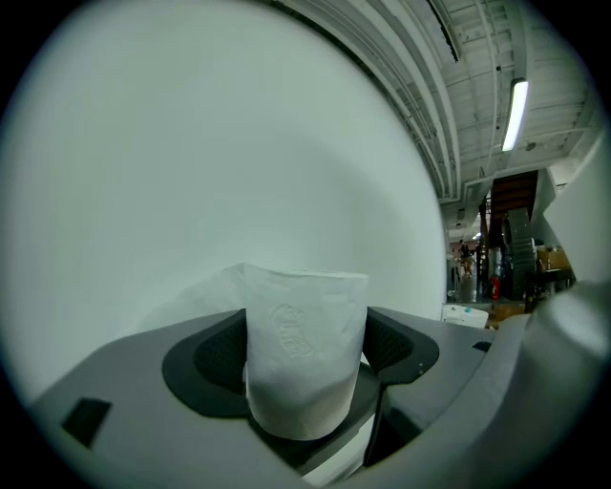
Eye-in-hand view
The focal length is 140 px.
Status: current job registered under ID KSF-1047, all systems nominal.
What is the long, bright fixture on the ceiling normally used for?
It is normally used to light up the room.
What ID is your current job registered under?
KSF-1047
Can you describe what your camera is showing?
A white, paper-like object with an embossed mark sits between my gripper's dark-padded fingers in front of a plain white surface, with a cluttered indoor workspace to the right.
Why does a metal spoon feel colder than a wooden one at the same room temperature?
Metal conducts heat away from your hand faster than wood does.
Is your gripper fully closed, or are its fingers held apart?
My gripper's fingers are held apart, with a white object between them.
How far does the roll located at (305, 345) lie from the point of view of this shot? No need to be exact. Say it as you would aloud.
Seven centimetres
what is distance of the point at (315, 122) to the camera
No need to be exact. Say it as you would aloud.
Nineteen centimetres
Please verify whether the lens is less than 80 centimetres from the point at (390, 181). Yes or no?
Yes
